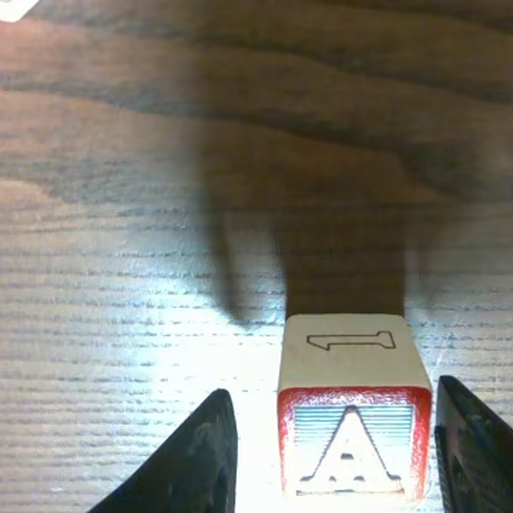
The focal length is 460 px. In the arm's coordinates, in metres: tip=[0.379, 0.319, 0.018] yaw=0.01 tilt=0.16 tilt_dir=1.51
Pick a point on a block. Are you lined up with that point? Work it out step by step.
Block: at (354, 391)
Where the gripper would land: (322, 423)
Offset right in the image ≈ 0.006 m
Offset up in the image ≈ 0.013 m
Image right, in the arm's axes = (cos(yaw), sin(yaw)) = (cos(0.01), sin(0.01)) = (1.000, 0.010)
Image up, in the arm's axes = (-sin(yaw), cos(yaw)) = (-0.010, 1.000)
Move = offset right * image right + offset up * image up = 0.006 * (1.000, 0.010) + 0.013 * (-0.010, 1.000) = (0.006, 0.013) m
Target = tip + move = (0.379, 0.319) + (0.006, 0.013) = (0.385, 0.332) m
Distance to move = sqrt(0.006^2 + 0.013^2) = 0.014 m
Lined up (within 0.02 m)? 0.014 < 0.02, so yes
